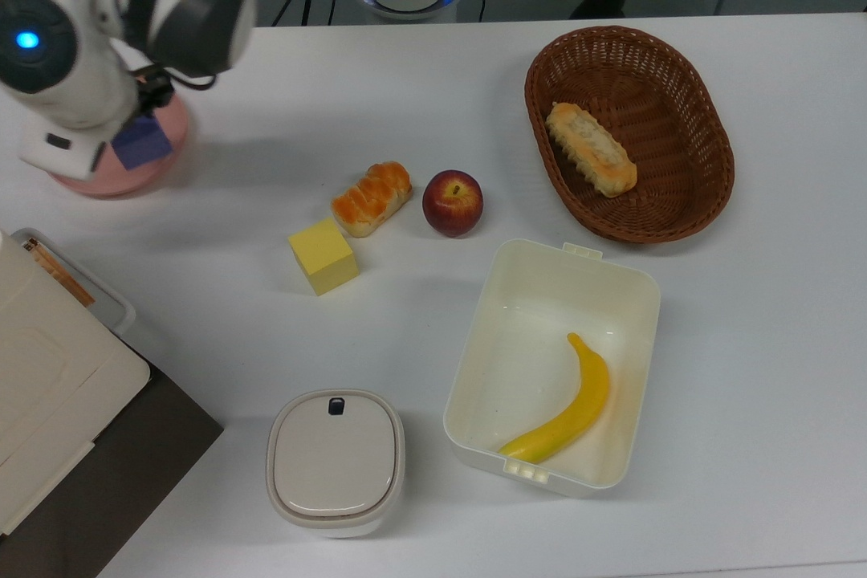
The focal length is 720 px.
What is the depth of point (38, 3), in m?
0.507
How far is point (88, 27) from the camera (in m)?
0.525
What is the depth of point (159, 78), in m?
0.771
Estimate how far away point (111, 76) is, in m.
0.573
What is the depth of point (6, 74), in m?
0.517
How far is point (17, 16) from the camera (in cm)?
50.6
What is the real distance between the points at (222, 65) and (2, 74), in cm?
16.0
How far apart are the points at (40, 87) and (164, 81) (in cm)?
26.0
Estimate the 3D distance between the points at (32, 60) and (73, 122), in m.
0.115
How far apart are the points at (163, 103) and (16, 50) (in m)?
0.302
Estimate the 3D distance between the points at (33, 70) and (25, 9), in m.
0.041
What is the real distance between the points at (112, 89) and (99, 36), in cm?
5.5
